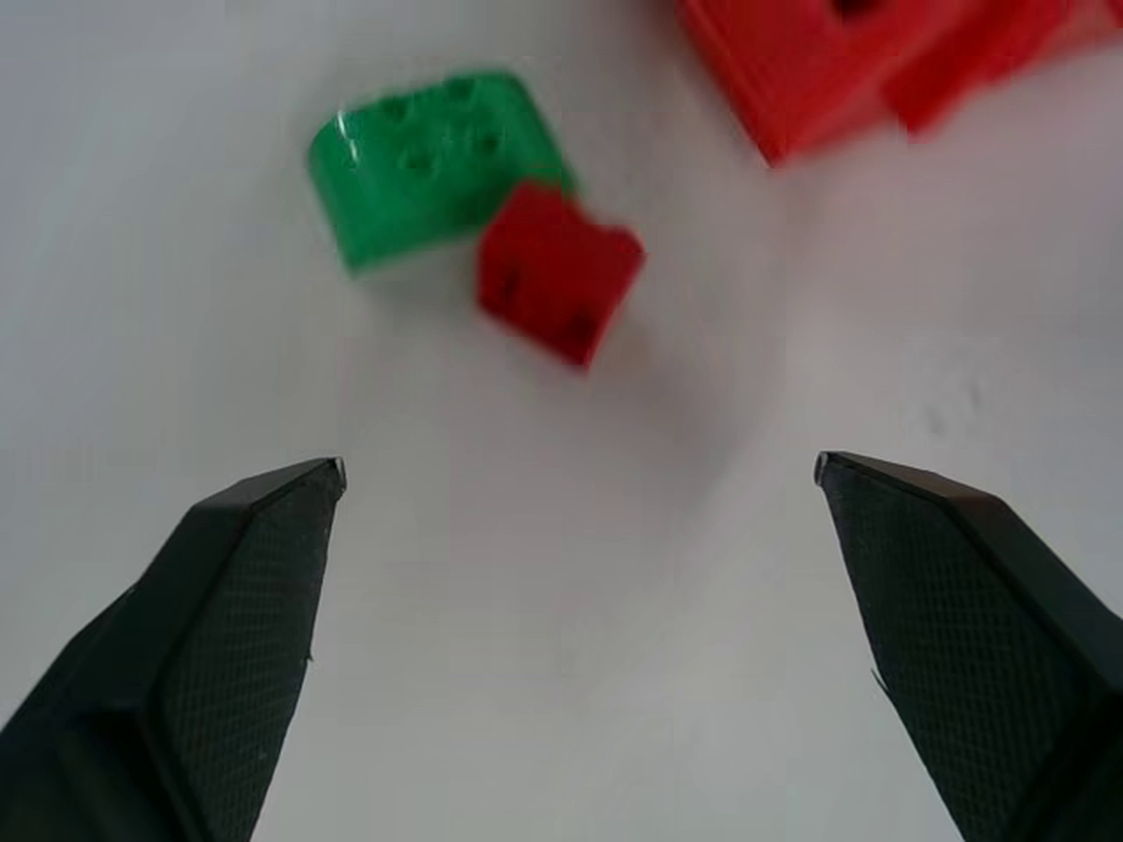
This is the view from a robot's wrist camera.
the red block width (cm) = 3.3
